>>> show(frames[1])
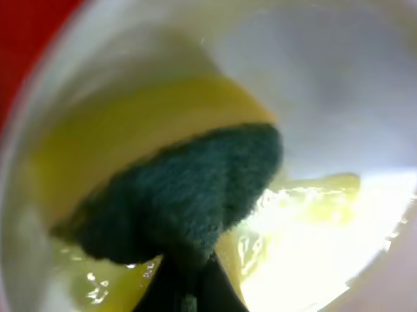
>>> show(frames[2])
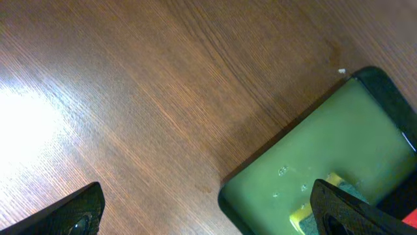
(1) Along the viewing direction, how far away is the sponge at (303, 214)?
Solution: 0.294 m
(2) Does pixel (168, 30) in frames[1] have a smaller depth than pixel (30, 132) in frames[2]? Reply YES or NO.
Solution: YES
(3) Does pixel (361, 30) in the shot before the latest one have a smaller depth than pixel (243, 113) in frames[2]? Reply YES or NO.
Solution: YES
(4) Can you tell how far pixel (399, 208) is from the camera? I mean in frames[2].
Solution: 0.284 m
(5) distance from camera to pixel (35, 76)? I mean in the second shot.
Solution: 0.283 m
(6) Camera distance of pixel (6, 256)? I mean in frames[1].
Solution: 0.082 m
